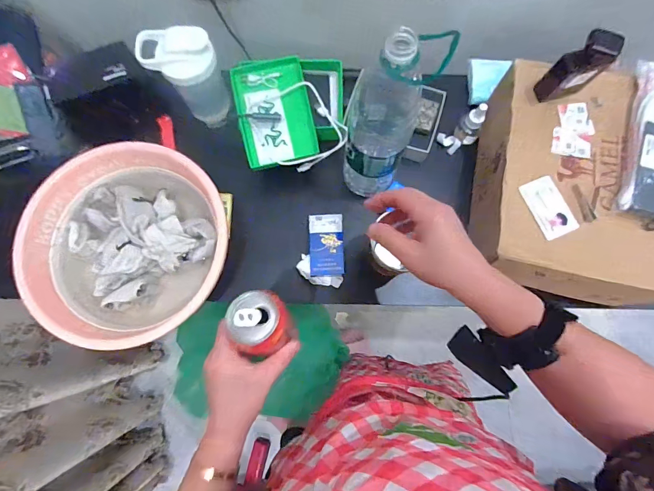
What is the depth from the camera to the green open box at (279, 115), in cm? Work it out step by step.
Edge pixels: (261, 60), (283, 161)
Physical size across the line of sight: about 16.1 cm
Apparent size = sqrt((283 - 261)^2 + (161 - 60)^2) = 103 px
Focal length: about 360 px
Distance = focal length * physical size / apparent size = 360 * 16.1 / 103 = 56.3 cm
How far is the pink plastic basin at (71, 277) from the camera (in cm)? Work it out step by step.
Edge pixels: (11, 247), (227, 247)
Physical size across the line of sight: about 32.5 cm
Apparent size = 227 - 11 = 216 px
Distance = focal length * physical size / apparent size = 360 * 32.5 / 216 = 54.2 cm
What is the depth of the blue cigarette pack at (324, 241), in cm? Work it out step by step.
Edge pixels: (324, 214), (326, 276)
Physical size across the line of sight: about 10.1 cm
Apparent size = sqrt((326 - 324)^2 + (276 - 214)^2) = 62 px
Distance = focal length * physical size / apparent size = 360 * 10.1 / 62 = 58.6 cm
